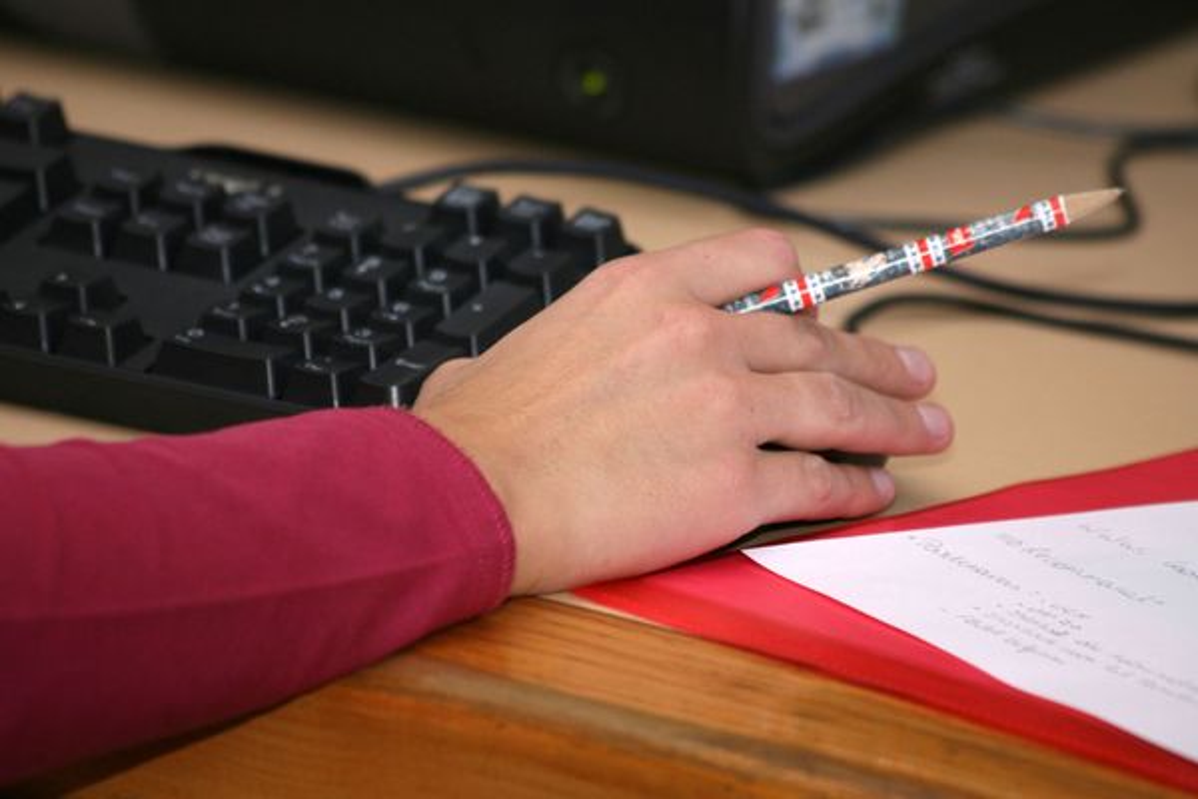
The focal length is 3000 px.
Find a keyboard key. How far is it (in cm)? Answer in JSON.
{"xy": [222, 362], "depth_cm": 88.7}
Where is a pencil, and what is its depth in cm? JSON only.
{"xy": [923, 252], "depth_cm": 86.7}
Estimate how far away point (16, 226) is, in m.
0.975
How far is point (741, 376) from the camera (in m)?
0.852
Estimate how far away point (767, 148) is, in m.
1.092
